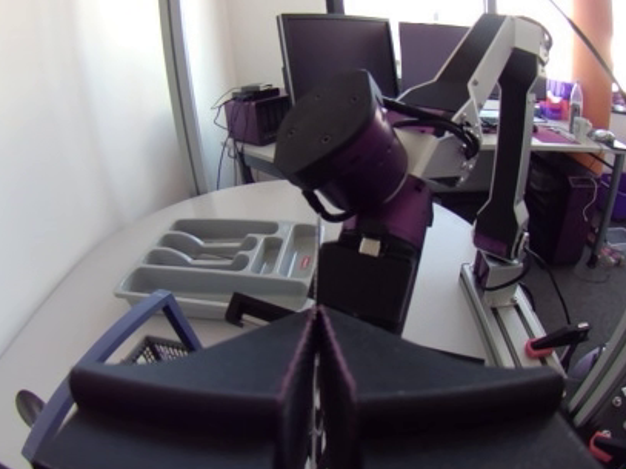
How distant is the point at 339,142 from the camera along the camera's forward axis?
0.546 feet

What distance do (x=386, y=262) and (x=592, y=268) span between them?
2.069m

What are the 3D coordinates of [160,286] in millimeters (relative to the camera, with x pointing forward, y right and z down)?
(630, -296, 103)

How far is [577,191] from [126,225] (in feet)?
6.299

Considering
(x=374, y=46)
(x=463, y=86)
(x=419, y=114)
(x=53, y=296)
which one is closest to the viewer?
(x=419, y=114)

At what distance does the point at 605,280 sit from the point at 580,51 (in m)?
1.386

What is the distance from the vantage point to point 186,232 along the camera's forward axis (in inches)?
28.87

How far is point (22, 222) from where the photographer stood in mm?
581

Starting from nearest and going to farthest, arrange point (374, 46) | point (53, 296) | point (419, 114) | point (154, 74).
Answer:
point (419, 114)
point (53, 296)
point (154, 74)
point (374, 46)

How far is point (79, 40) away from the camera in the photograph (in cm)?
69.9

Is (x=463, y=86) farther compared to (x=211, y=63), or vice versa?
(x=211, y=63)

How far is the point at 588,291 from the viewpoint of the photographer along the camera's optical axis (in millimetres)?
1383

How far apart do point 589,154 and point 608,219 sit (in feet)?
1.226

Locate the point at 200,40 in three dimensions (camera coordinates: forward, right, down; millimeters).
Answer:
(1533, -583, -994)

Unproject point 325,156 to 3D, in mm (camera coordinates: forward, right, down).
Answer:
(169, 6, -39)

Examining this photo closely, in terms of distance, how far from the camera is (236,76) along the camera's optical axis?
6.898 ft

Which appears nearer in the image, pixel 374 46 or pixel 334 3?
pixel 374 46

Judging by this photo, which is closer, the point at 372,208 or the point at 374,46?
the point at 372,208

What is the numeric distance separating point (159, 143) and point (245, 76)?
44.89 inches

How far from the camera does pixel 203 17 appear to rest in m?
1.526

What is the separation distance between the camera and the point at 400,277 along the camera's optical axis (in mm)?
188

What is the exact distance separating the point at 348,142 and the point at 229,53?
220.1 centimetres

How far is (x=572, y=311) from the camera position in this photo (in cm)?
130.1
